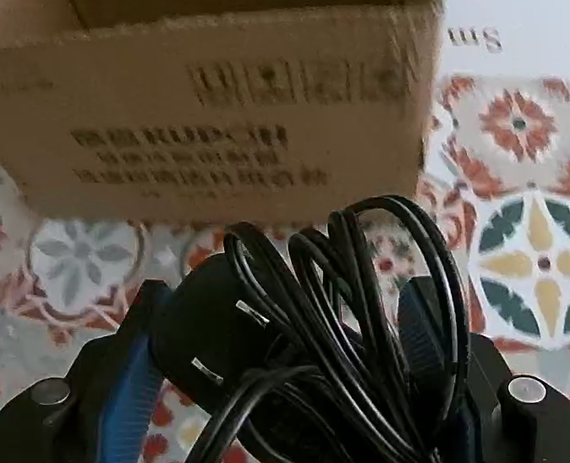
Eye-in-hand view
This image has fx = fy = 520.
[request] Depth comparison between the spot at (9, 268) and the spot at (427, 296): which is farther?
1. the spot at (427, 296)
2. the spot at (9, 268)
[reply] 2
[request] Depth comparison between the black adapter at (219, 336) and the box at (193, 74): which is farther?
1. the black adapter
2. the box
[reply] 2
[request] Depth comparison between the spot at (233, 313) and the spot at (545, 21): which is farther?
1. the spot at (233, 313)
2. the spot at (545, 21)
[reply] 2
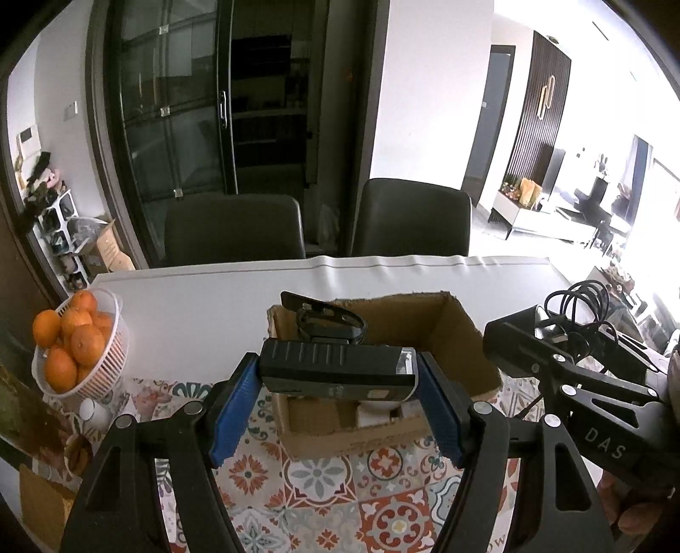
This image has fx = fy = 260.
[request] Depth comparison between the desk at (204, 306) and the spot at (335, 84): which is farther?
1. the desk at (204, 306)
2. the spot at (335, 84)
[reply] 2
[request] Depth comparison between the spot at (401, 379) and the spot at (374, 123): which is farther?
1. the spot at (401, 379)
2. the spot at (374, 123)
[reply] 2
[request] Depth comparison between the spot at (522, 373) and the spot at (492, 141): which is farther?
1. the spot at (492, 141)
2. the spot at (522, 373)
[reply] 1
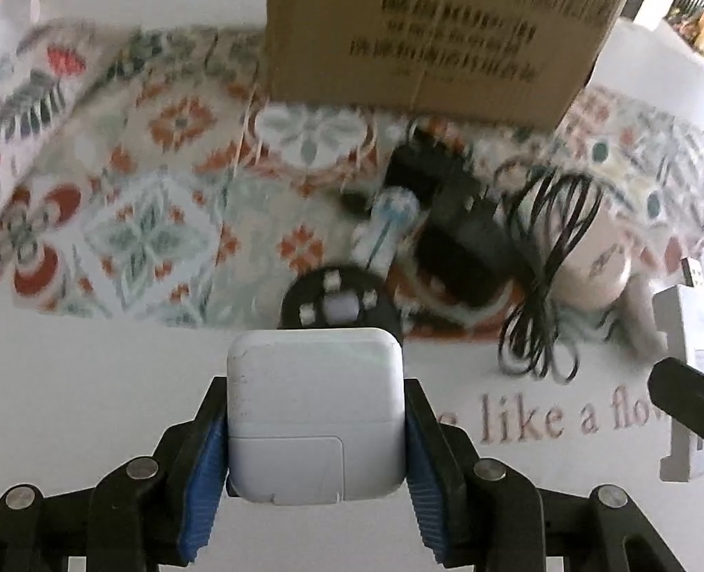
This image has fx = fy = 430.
[request] Depth comparison between the patterned runner at (153, 199) and the white power adapter at (315, 411): which is farther?
1. the patterned runner
2. the white power adapter
[reply] 1
[request] Depth comparison between the spot at (559, 418) and the white desk at (41, 401): which is farther?
1. the white desk at (41, 401)
2. the spot at (559, 418)
[reply] 2
[request] Depth comparison between the spot at (133, 407) and the spot at (72, 201): which is farther?
1. the spot at (72, 201)
2. the spot at (133, 407)
[reply] 1
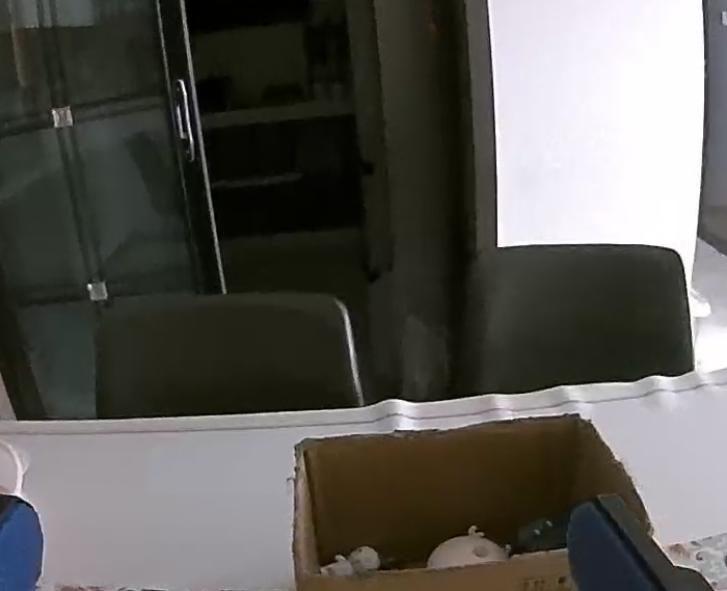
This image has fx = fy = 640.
[request] Depth comparison between the spot at (475, 116) and the spot at (159, 325): which is farther?
1. the spot at (475, 116)
2. the spot at (159, 325)
[reply] 1
[request] Depth comparison between the spot at (689, 247) and the spot at (107, 486): which is farther?
1. the spot at (689, 247)
2. the spot at (107, 486)
[reply] 1
[request] Depth comparison between the spot at (274, 360) and the spot at (569, 314): which is farther?
1. the spot at (569, 314)
2. the spot at (274, 360)
[reply] 1
